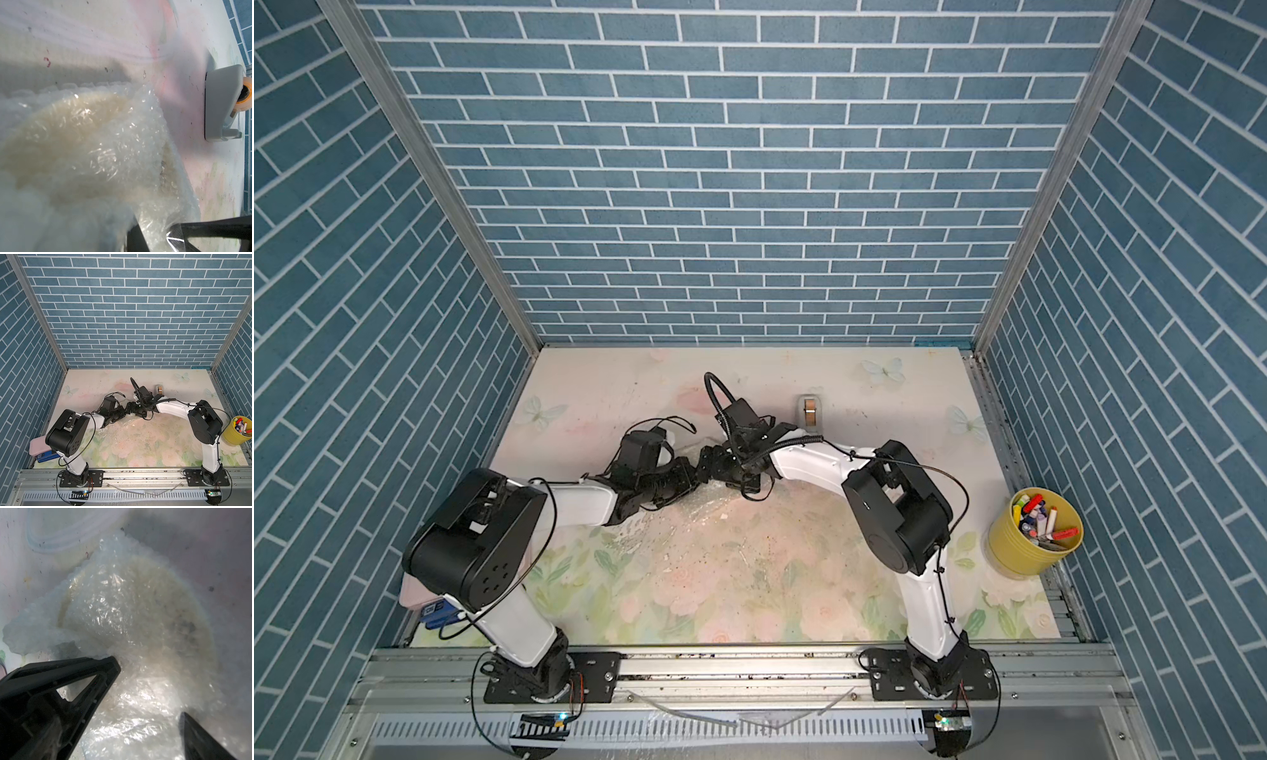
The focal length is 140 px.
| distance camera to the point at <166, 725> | 0.113 m |
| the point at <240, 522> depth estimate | 0.083 m |
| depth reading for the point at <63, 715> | 0.102 m |
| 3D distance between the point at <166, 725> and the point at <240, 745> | 0.046 m |
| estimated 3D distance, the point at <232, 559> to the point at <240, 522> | 0.017 m |
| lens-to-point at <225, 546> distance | 0.087 m |
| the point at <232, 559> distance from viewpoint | 0.087 m |
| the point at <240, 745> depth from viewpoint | 0.099 m |
